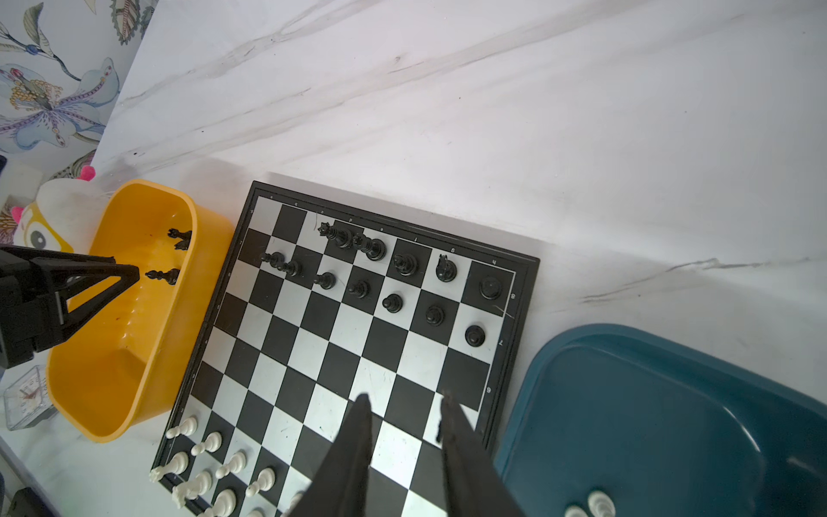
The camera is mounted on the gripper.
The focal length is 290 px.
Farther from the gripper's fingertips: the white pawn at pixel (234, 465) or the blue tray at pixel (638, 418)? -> white pawn
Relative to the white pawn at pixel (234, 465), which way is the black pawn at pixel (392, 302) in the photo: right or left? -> right
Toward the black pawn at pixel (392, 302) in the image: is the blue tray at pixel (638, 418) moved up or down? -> up
